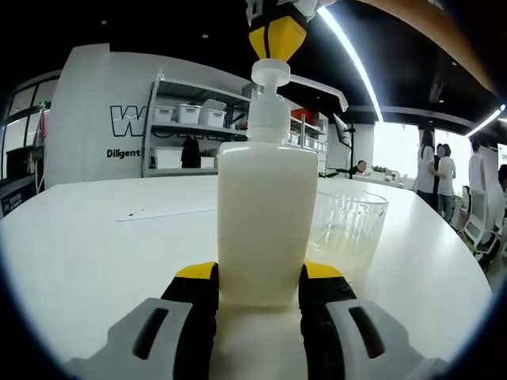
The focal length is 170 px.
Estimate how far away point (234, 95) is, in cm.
210.8
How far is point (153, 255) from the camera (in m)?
0.15
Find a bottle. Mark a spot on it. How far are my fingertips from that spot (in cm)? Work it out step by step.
Where the fingertips would meet: at (253, 256), depth ≈ 12.4 cm
Bottle: at (266, 176), depth ≈ 8.7 cm
Forward = object depth - fingertip depth = 8.7 - 12.4 = -3.7 cm
Right of the fingertips ≈ 0.7 cm
Down from the fingertips ≈ -5.8 cm
Straight-line distance = sqrt(forward^2 + right^2 + down^2) = sqrt((-3.7)^2 + 0.7^2 + (-5.8)^2) = 6.9 cm
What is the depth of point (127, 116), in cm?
164.7
